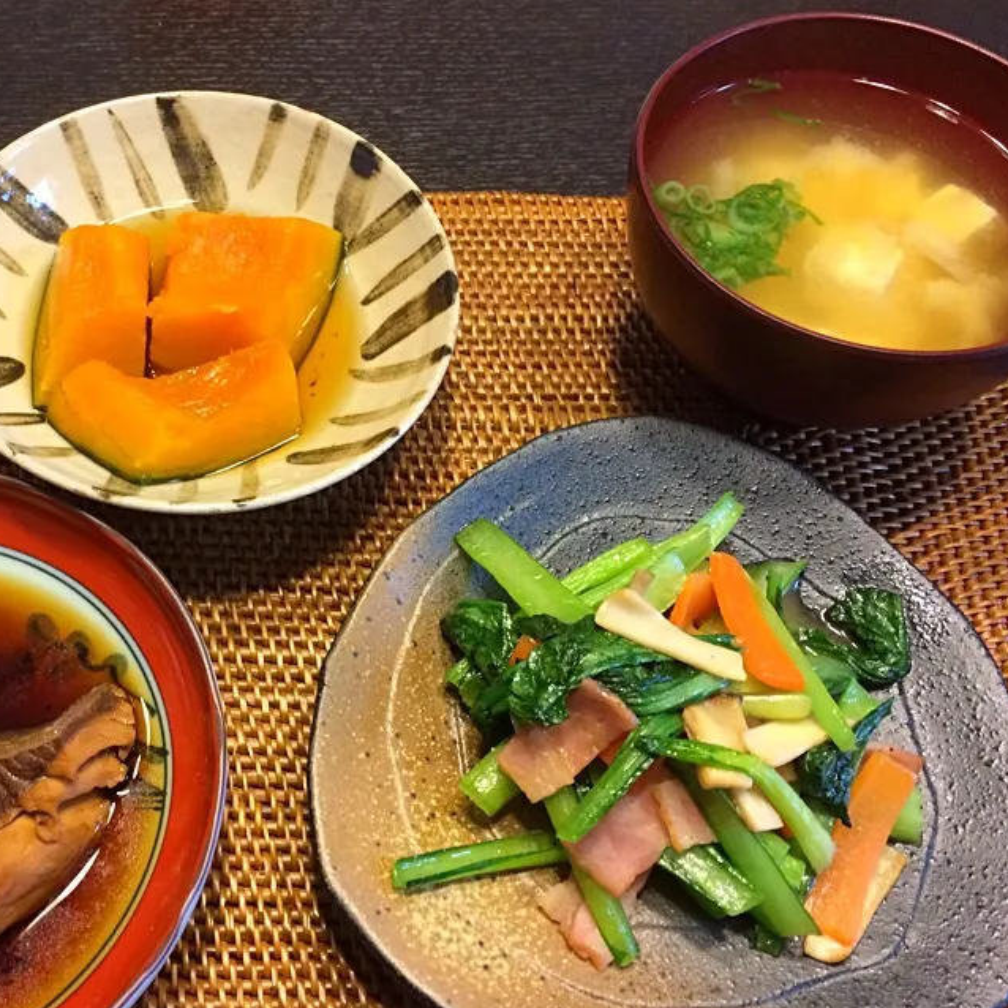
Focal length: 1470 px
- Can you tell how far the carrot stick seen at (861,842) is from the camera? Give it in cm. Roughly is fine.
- 33 cm
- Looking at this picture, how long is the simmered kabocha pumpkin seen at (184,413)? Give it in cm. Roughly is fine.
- 6 cm
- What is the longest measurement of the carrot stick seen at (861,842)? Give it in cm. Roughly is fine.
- 4 cm
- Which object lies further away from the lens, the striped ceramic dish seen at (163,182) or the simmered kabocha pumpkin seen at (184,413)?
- the striped ceramic dish
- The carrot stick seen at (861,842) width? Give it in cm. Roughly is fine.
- 1 cm
